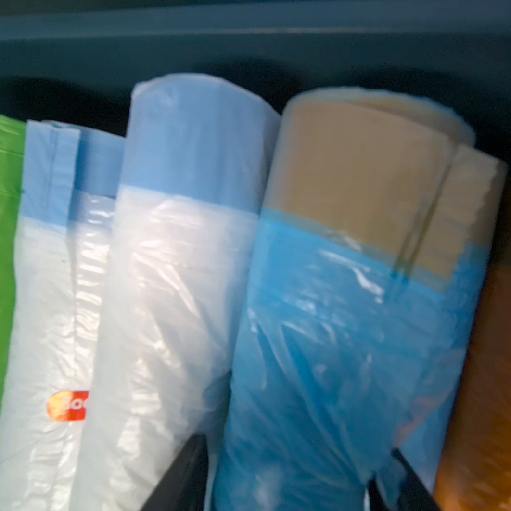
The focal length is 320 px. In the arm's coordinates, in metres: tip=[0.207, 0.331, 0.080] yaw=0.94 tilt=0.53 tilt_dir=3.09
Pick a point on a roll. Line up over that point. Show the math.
Roll: at (203, 127)
Where the gripper would land: (287, 464)
Error right in the image ≈ -0.017 m
Error up in the image ≈ 0.086 m
Image right, in the arm's axes = (cos(yaw), sin(yaw)) = (cos(0.94), sin(0.94)) = (0.590, 0.808)
Image up, in the arm's axes = (-sin(yaw), cos(yaw)) = (-0.808, 0.590)
Move = error right × image right + error up × image up = -0.017 × (0.590, 0.808) + 0.086 × (-0.808, 0.590) = (-0.080, 0.037) m
Target = tip + move = (0.207, 0.331) + (-0.080, 0.037) = (0.127, 0.368) m
Distance to move = √((-0.080)² + 0.037²) = 0.088 m
Already lined up (within 0.02 m)? 0.088 ≥ 0.02, so no
